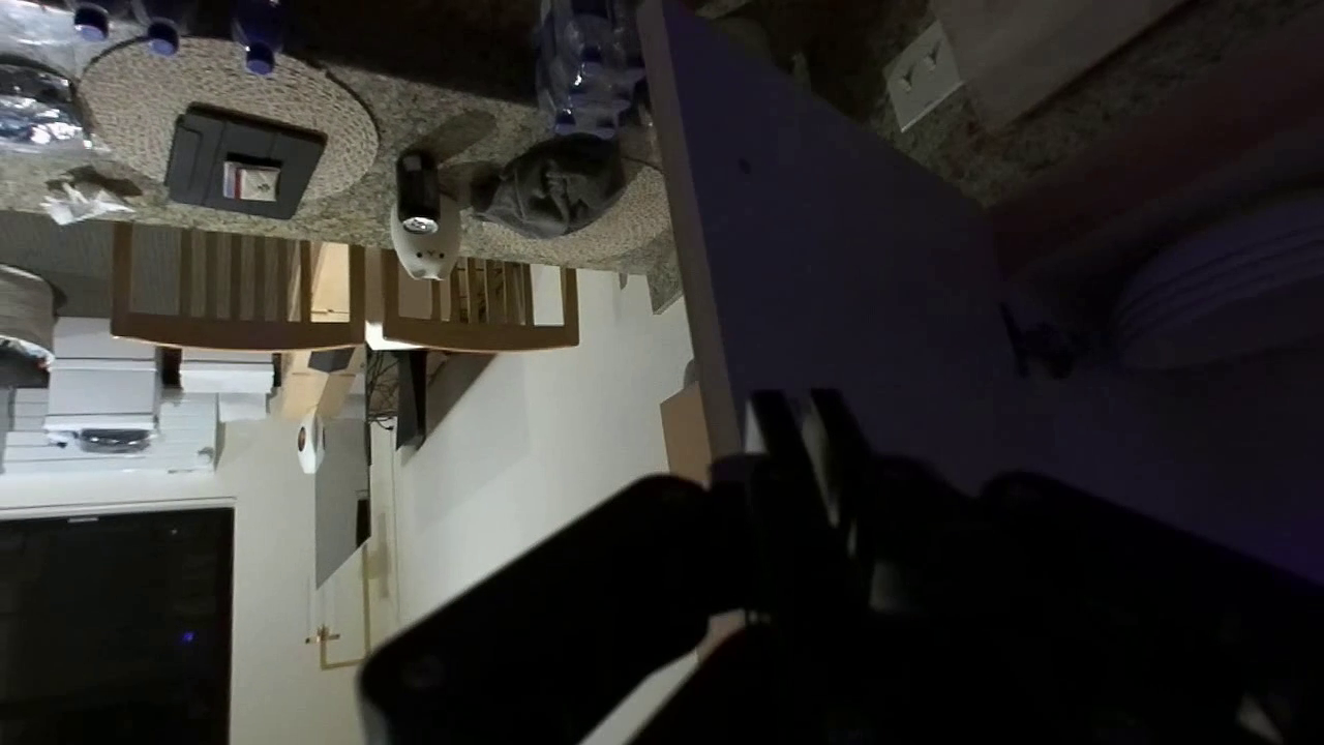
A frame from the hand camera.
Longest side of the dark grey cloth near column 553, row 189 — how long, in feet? 0.9
